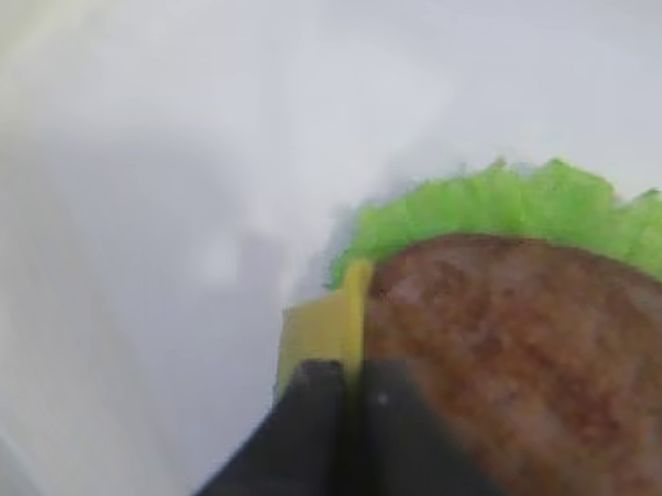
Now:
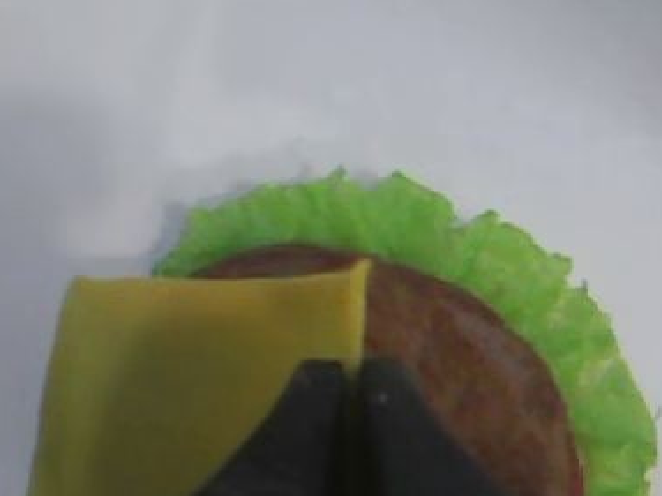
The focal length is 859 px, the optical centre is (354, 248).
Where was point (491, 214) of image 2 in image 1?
[654, 192]
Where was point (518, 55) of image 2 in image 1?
out of view
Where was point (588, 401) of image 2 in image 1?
out of view
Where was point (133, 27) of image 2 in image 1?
[294, 45]
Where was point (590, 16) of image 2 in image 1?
out of view
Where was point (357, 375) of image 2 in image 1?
on the gripper
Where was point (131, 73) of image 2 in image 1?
[295, 87]
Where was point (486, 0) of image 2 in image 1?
out of view
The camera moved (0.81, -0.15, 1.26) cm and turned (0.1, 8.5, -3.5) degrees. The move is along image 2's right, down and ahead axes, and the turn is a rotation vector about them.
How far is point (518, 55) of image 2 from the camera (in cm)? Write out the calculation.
In image 1: out of view, so can't triangulate
Depth: about 20.3 cm
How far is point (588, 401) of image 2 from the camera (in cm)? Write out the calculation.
In image 1: out of view, so can't triangulate
Depth: about 17.1 cm
